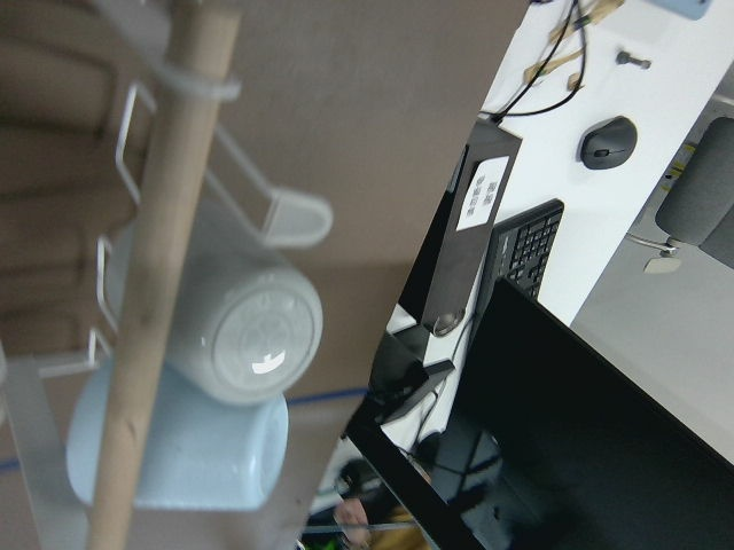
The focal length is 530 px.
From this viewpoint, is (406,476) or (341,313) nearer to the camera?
(341,313)

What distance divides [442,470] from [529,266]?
0.336 m

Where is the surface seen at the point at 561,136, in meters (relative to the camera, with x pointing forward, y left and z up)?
(0.714, -0.260, 0.184)

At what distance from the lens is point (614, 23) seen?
643 millimetres

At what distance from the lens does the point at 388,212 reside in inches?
17.38

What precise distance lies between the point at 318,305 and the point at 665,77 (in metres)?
0.794

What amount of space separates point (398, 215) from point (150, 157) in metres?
0.332

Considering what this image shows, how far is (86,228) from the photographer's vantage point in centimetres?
30.0

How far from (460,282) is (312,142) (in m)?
0.332

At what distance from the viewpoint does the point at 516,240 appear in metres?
0.761

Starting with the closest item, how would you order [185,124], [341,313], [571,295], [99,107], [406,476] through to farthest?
[185,124], [99,107], [341,313], [406,476], [571,295]

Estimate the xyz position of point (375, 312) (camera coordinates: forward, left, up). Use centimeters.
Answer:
(50.8, -0.7, -3.7)

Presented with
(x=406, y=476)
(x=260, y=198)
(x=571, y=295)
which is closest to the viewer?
(x=260, y=198)

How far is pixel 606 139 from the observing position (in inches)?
29.34

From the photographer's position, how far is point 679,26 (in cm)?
73.2

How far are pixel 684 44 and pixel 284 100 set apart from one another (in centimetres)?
70.7

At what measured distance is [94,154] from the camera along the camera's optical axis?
27.9 cm

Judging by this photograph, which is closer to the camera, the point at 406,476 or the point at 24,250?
the point at 24,250

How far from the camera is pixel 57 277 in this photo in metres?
0.307

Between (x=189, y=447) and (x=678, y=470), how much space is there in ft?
1.290

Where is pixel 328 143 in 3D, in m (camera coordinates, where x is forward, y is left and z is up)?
(0.367, 0.028, 0.090)

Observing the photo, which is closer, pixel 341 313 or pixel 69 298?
pixel 69 298

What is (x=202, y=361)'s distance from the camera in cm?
18.6
